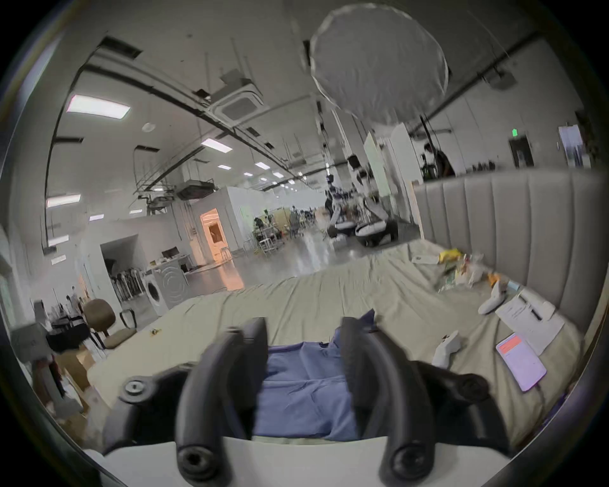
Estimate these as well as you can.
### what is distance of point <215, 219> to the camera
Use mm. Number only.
7545

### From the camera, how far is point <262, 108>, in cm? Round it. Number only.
301

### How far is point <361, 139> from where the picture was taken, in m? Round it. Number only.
5.39

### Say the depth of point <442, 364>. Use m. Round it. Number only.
0.25

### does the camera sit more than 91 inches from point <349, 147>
Yes.

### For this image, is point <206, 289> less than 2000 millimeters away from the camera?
No.

